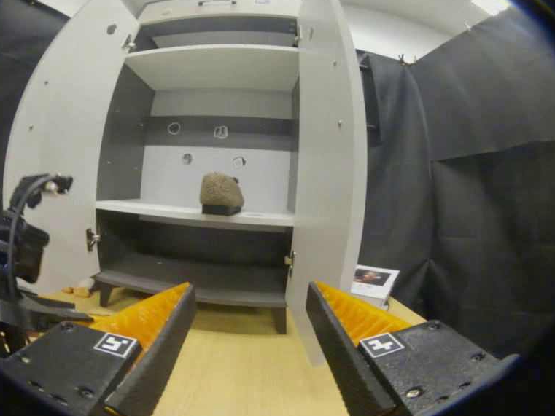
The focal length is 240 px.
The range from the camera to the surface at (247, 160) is seven hundred eighteen millimetres.
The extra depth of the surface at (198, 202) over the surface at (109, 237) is two hundred twenty-nine millimetres.
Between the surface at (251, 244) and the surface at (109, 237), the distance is four hundred two millimetres.
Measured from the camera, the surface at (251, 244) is six hundred eighty millimetres away.
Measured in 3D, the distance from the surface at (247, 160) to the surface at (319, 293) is six hundred thirty-eight millimetres.
